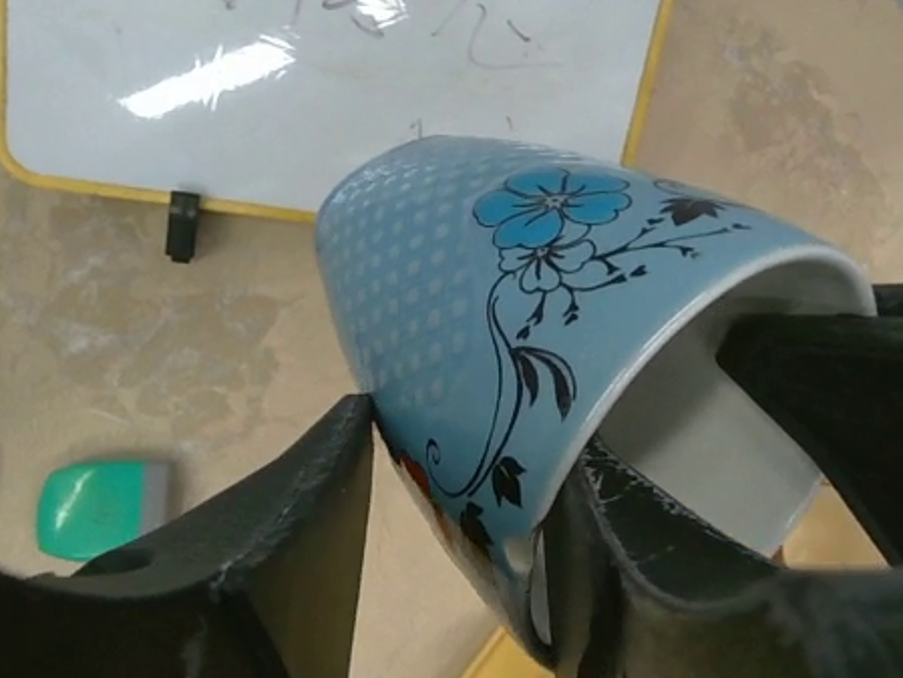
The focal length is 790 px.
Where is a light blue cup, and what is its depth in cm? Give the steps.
Location: (535, 300)
Opposite edges: (389, 446), (811, 237)
Size in the image = √((811 - 389)² + (446 - 237)²) = 471 px
Physical size ≈ 7.4 cm
Distance = focal length · physical size / size in the image = 790 · 7.4 / 471 = 12.4 cm
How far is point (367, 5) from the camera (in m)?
0.357
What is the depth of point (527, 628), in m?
0.113
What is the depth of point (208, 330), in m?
0.385
